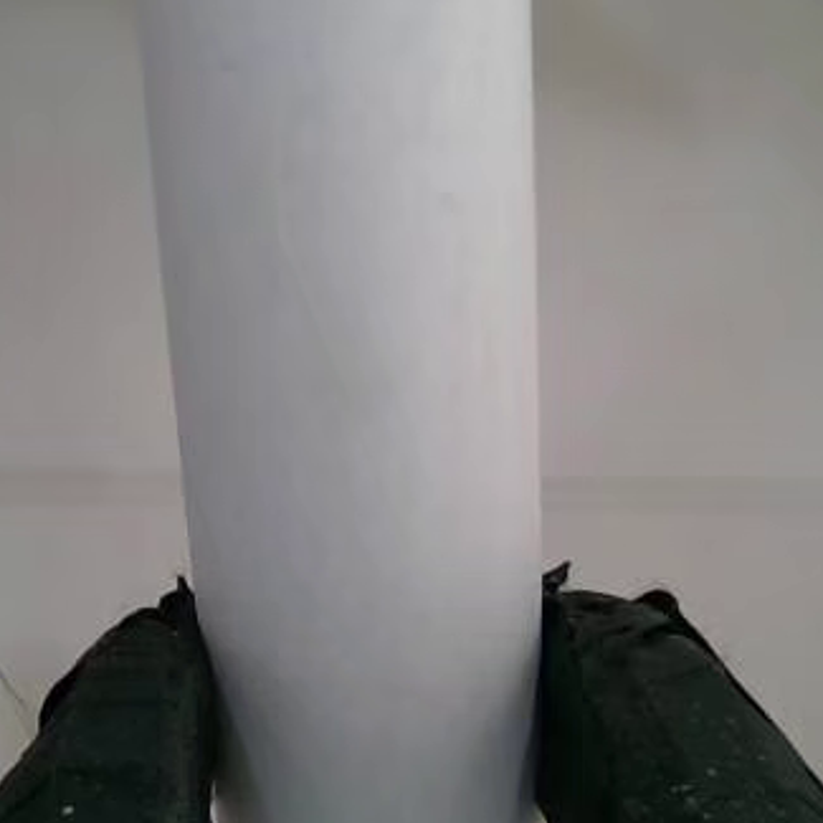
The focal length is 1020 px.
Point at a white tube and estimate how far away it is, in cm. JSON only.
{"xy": [338, 54], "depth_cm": 7.2}
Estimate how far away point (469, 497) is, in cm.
8.1
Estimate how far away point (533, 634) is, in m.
0.09
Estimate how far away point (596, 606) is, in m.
0.09
